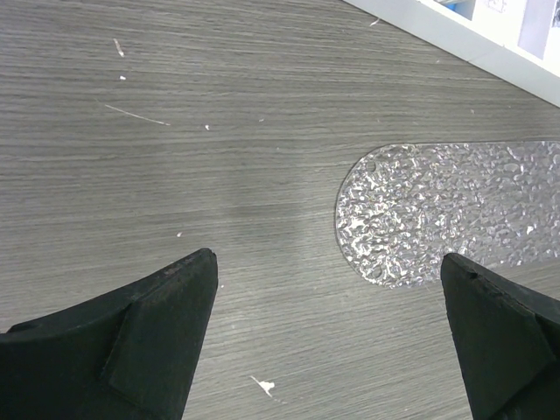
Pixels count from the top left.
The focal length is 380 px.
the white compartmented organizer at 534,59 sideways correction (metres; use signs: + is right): 0.165
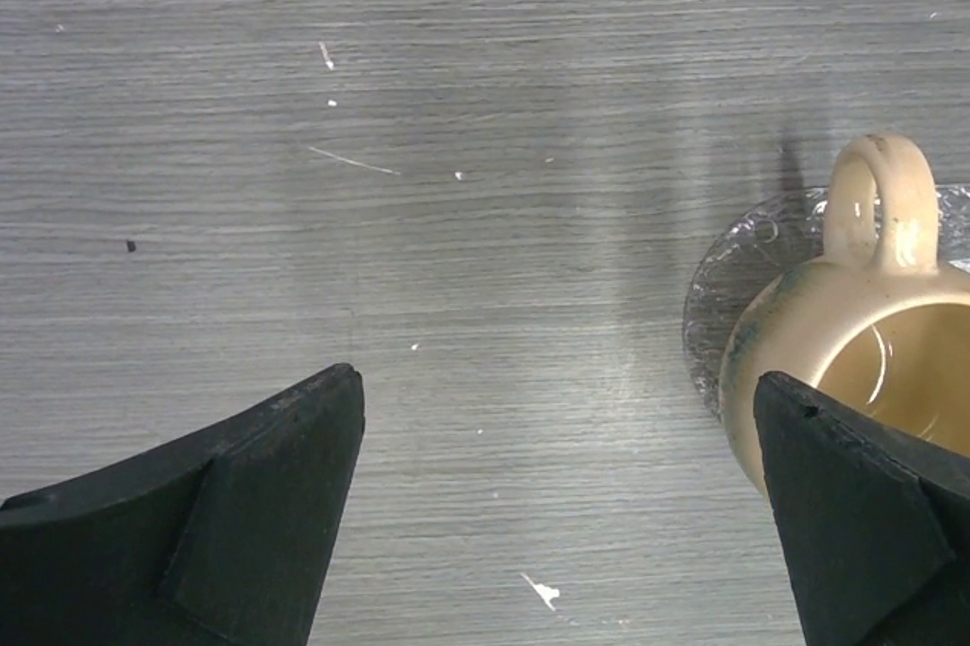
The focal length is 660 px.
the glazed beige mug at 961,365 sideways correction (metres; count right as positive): 0.140
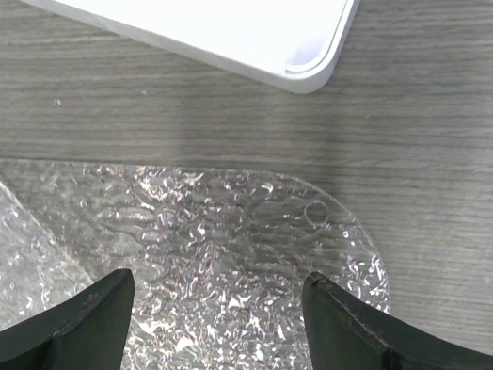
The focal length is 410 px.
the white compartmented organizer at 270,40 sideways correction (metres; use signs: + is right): 0.023
